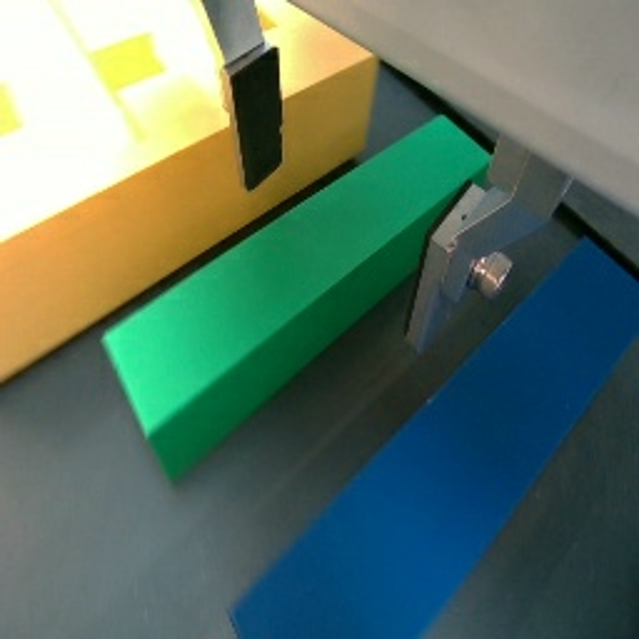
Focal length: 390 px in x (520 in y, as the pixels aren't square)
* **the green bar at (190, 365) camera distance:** 0.139m
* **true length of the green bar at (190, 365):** 0.195m
